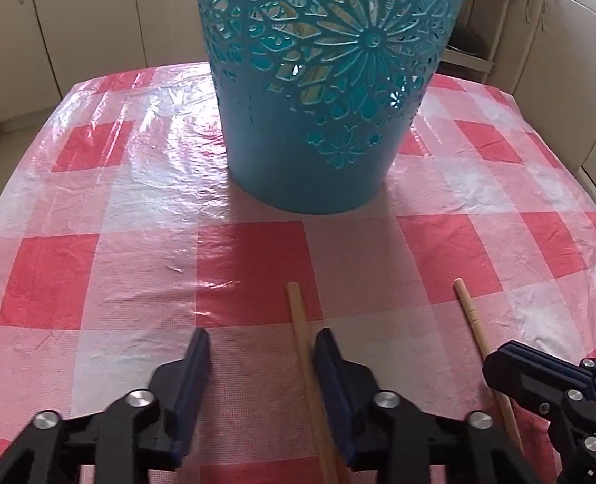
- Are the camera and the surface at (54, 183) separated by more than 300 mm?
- no
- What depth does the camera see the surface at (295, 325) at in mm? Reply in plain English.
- The distance between the lens and the surface at (295, 325) is 134 mm.
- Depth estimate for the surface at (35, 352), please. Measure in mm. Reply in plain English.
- From the viewpoint of this photo, the surface at (35, 352) is 104 mm away.
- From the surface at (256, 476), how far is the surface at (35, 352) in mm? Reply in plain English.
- The distance from the surface at (256, 476) to the surface at (35, 352) is 110 mm.
